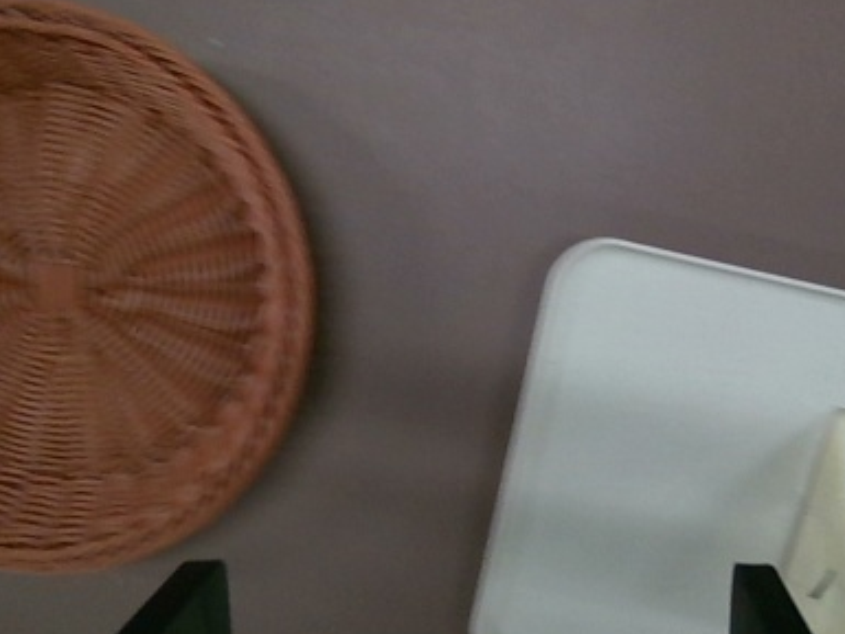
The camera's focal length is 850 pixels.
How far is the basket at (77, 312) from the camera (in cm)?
43.0
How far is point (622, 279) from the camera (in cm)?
47.9
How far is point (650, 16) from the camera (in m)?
0.47
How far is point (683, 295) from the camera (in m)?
0.48
